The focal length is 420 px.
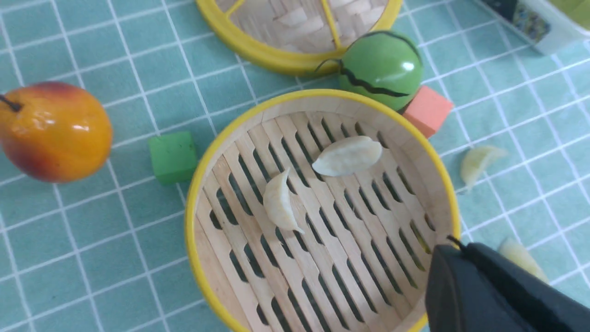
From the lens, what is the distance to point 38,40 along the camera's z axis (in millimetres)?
397

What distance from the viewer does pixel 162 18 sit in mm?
422

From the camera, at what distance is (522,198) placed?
0.435m

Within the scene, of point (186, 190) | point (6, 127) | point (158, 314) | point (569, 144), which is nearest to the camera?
point (6, 127)

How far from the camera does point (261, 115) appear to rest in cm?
35.4

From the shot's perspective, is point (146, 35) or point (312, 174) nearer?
point (312, 174)

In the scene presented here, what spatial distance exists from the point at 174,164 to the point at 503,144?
341mm

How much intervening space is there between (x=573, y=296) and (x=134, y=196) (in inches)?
16.96

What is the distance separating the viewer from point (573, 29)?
41.5cm

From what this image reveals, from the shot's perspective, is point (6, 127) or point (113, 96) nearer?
point (6, 127)

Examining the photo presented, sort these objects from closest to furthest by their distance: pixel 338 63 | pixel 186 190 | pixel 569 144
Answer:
pixel 186 190 < pixel 338 63 < pixel 569 144

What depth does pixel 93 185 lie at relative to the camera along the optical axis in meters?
0.369

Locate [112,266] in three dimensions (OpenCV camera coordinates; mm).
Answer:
(-157, 81, 354)

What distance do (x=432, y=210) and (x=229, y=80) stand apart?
231 millimetres

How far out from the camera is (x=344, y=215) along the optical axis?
0.366 m

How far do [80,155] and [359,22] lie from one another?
302mm

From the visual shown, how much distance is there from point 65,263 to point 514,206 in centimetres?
42.7

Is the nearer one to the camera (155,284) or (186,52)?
(155,284)

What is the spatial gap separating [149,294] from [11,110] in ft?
0.577

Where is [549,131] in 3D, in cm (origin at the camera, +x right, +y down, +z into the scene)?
(28.1, -4.4, 46.5)

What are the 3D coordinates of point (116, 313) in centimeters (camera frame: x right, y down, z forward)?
(-14.9, 11.8, 34.5)

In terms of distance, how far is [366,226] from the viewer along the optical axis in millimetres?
367

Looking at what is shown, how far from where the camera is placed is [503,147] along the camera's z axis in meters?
0.450
